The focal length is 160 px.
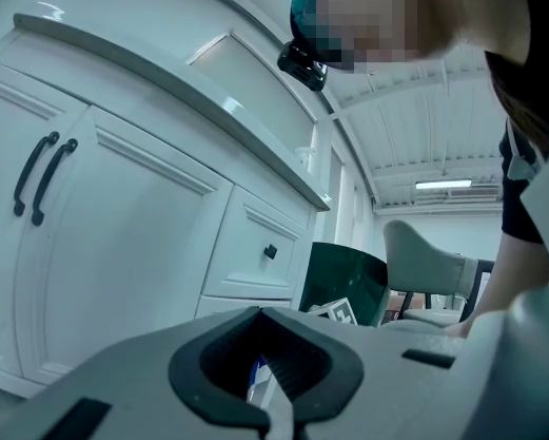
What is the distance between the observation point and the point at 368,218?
3.24 metres

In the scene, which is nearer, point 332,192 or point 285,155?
point 285,155

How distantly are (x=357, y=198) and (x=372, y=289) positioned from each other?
273.1 cm

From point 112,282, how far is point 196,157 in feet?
0.78

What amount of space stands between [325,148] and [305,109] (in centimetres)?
59.7

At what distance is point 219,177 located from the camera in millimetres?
281

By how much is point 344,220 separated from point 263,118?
1885mm

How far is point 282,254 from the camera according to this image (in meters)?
0.41

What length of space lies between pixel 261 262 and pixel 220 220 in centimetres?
14.2

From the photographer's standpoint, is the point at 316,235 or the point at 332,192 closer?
the point at 316,235

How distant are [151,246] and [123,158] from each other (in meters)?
0.14

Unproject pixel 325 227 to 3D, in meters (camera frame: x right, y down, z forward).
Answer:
(0.648, 0.090, 2.011)

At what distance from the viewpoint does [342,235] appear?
94.19 inches

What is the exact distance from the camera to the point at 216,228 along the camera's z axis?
0.892ft

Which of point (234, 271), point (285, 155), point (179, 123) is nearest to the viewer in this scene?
point (179, 123)

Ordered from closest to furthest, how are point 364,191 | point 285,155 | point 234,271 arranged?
point 234,271 < point 285,155 < point 364,191

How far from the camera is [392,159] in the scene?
253.7 cm

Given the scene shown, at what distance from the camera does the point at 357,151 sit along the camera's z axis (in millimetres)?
2430

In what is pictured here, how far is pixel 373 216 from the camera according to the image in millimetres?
3716

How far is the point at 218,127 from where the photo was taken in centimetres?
28.1

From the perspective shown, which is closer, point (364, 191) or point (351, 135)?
point (351, 135)

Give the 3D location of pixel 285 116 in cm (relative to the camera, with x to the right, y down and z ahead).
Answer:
(12.6, -107.6, 152.0)

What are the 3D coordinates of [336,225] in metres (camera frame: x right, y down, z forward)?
(0.923, 0.071, 2.308)
